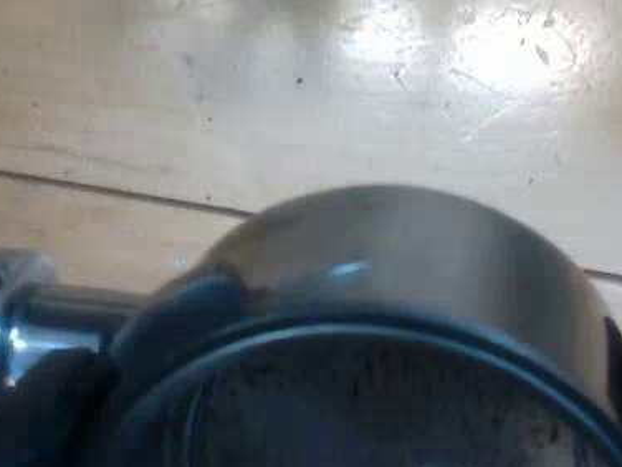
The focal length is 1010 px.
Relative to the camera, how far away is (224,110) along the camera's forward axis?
0.294m

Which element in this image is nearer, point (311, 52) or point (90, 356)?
point (90, 356)

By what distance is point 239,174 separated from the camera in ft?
0.987

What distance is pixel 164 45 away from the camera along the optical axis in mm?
293

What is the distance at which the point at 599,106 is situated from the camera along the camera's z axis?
24.5 cm

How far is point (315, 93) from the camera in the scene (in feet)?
0.914

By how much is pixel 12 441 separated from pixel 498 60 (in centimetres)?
18.9

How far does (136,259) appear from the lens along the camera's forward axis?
33.2cm

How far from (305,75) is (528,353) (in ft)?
0.640

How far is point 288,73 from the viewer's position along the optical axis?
280 millimetres

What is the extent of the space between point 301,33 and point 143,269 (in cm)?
10.3

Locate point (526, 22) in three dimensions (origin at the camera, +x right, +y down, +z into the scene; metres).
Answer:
(0.053, -0.052, 0.245)

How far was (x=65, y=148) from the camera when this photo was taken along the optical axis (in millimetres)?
325

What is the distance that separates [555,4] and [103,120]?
14.5cm

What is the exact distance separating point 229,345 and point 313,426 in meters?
0.030

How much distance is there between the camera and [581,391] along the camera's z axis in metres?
0.093

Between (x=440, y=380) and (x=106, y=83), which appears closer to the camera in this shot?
(x=440, y=380)

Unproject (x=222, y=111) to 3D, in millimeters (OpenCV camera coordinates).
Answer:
(-26, -35, 294)

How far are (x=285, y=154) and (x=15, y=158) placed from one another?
0.100 metres

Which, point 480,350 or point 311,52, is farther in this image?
point 311,52

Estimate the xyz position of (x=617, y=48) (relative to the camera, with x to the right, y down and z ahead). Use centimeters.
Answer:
(7.3, -4.4, 23.8)
